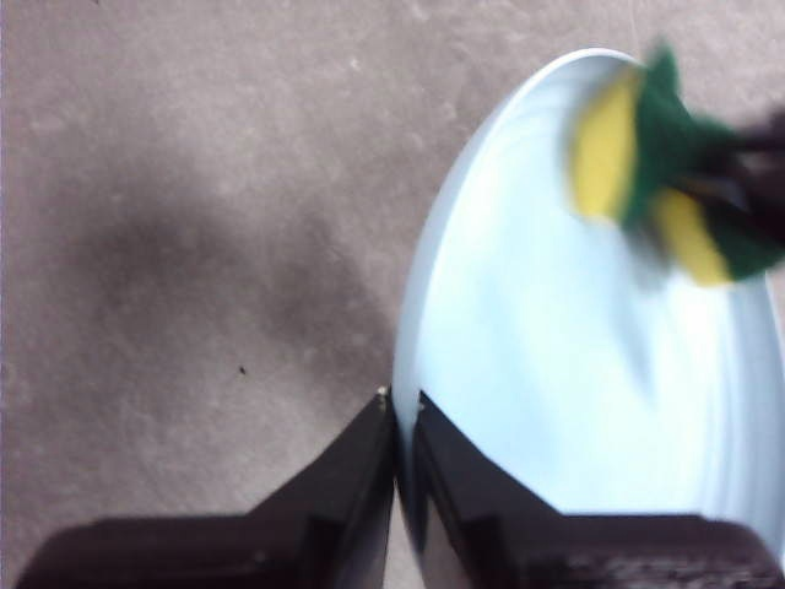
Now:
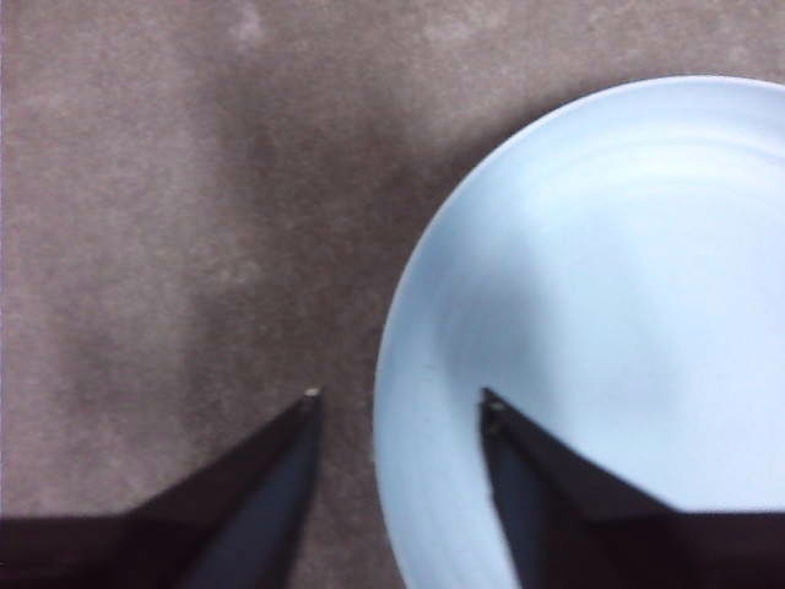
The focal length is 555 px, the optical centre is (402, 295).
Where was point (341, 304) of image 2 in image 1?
out of view
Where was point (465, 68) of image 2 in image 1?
[55, 141]
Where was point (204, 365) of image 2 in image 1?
out of view
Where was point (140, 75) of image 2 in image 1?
out of view
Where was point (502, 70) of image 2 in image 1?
[83, 142]
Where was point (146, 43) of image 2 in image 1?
out of view
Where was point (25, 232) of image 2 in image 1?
out of view
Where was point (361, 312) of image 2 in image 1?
out of view
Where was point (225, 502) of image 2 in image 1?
on the gripper
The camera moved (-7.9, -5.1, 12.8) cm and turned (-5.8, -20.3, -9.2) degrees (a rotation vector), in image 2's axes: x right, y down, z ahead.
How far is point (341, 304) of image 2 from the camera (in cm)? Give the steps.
Same point in image 1: out of view, so can't triangulate
Estimated depth ~ 18.8 cm
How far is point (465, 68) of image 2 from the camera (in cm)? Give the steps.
Same point in image 1: (55, 141)
Lens distortion: small
With the camera's turn undone = (55, 141) rotated by (5.8, 20.3, 9.2) degrees = (308, 69)
Shift in x = 308 - 465 = -157 px
Pixels from centre = 308 - 402 = -94 px
Depth = (focal length * move right - pixels from centre * move ahead) / shift = (555 * (-7.9) - (-94) * 12.8) / (-157) = (-4384.5 - (-1203.2)) / (-157) = -3181.3 / (-157) = 20.3 cm
